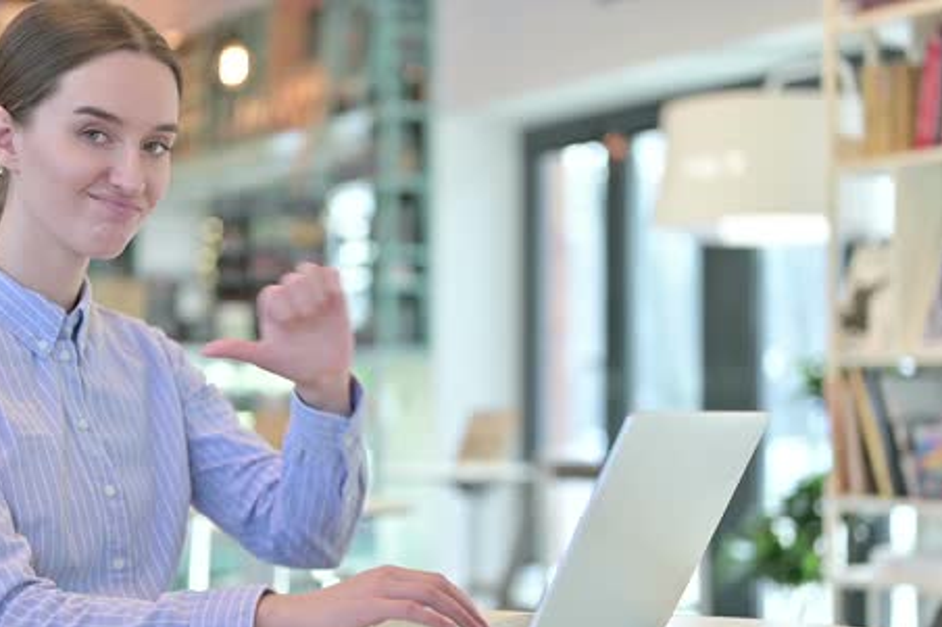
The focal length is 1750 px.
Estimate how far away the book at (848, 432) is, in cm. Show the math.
Edge pixels: (829, 378), (857, 494)
Real size ≈ 28.2 cm
Size in pixels = √((857 − 829)² + (494 − 378)²) = 119 px
Distance = focal length × real size ÷ size in pixels = 1750 × 28.2 ÷ 119 = 414.7 cm
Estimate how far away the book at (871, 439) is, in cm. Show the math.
Edge pixels: (858, 368), (892, 496)
Real size ≈ 30.9 cm
Size in pixels = √((892 − 858)² + (496 − 368)²) = 132 px
Distance = focal length × real size ÷ size in pixels = 1750 × 30.9 ÷ 132 = 409.7 cm
